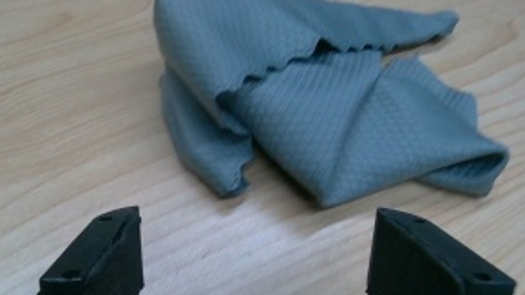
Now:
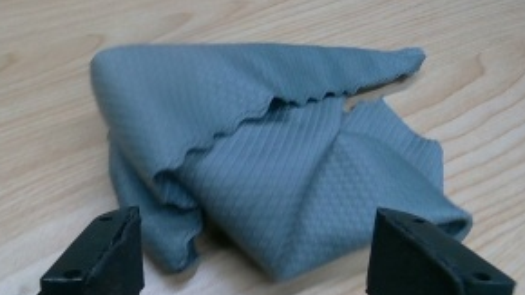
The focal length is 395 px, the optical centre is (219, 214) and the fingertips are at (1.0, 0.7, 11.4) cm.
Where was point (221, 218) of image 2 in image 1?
[273, 143]
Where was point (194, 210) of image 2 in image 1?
[246, 139]
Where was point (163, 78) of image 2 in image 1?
[220, 15]
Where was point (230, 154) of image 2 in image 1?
[281, 86]
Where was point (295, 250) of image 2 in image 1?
[340, 178]
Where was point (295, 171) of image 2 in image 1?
[341, 103]
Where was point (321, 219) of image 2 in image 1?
[364, 151]
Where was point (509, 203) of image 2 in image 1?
out of view
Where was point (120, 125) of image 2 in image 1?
[181, 55]
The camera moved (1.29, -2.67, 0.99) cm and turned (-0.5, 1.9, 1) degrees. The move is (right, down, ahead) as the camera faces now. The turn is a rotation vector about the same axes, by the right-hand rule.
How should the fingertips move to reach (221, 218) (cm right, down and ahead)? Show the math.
In image 1: (273, 143)
Lens distortion: small
With the camera's turn undone = (273, 143) rotated by (0.5, -1.9, -1) degrees = (259, 139)
Parallax in y = 139 - 218 = -79 px
Pixels from centre = 139 - 214 = -75 px
Depth = (focal length * move down - pixels from centre * move ahead) / parallax = (395 * (-2.67) - (-75) * 0.99) / (-79) = (-1054.65 - (-74.25)) / (-79) = -980.4 / (-79) = 12.4 cm
Right of the camera = (x - centre x) * depth / focal length = (221 - 219) * 12.4 / 395 = 0.1 cm
Down from the camera = (y - centre y) * depth / focal length = (218 - 214) * 12.4 / 395 = 0.1 cm
From the fingertips = (right, down, depth) - fingertips = (0.1, 0.1, 12.4) - (1.0, 0.7, 11.4) = (-0.9, -0.6, 1.0) cm
Would the fingertips close on that exact spot? maybe
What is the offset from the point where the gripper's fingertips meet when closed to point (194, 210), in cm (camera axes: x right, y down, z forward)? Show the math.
In image 1: (246, 139)
Lens distortion: small
With the camera's turn undone = (246, 139) rotated by (0.5, -1.9, -1) degrees = (232, 135)
Parallax in y = 135 - 210 = -75 px
Pixels from centre = 135 - 214 = -79 px
Depth = (focal length * move down - pixels from centre * move ahead) / parallax = (395 * (-2.67) - (-79) * 0.99) / (-75) = (-1054.65 - (-78.21)) / (-75) = -976.44 / (-75) = 13.0 cm
Right of the camera = (x - centre x) * depth / focal length = (194 - 219) * 13.0 / 395 = -0.8 cm
Down from the camera = (y - centre y) * depth / focal length = (210 - 214) * 13.0 / 395 = -0.1 cm
From the fingertips = (right, down, depth) - fingertips = (-0.8, -0.1, 13.0) - (1.0, 0.7, 11.4) = (-1.8, -0.8, 1.6) cm
Would the fingertips close on that exact spot? no
